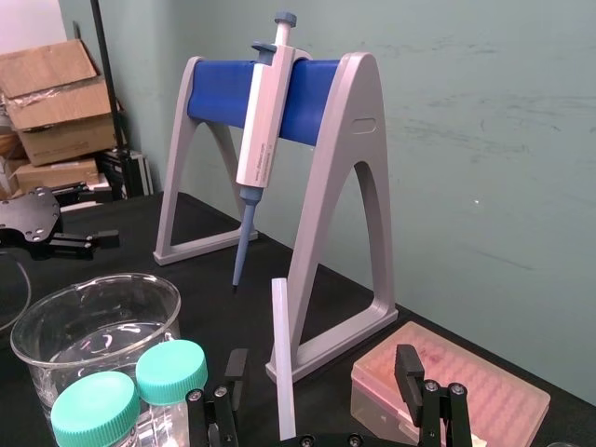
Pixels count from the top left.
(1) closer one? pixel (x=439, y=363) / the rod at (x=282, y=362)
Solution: the rod at (x=282, y=362)
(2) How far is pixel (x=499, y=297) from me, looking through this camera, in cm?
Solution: 64.1 centimetres
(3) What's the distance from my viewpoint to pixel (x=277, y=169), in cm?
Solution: 99.0 centimetres
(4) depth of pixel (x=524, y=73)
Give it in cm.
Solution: 52.4 centimetres
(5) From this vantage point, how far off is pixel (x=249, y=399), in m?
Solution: 0.312 metres
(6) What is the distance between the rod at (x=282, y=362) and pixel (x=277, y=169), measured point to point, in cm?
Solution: 86.4 centimetres
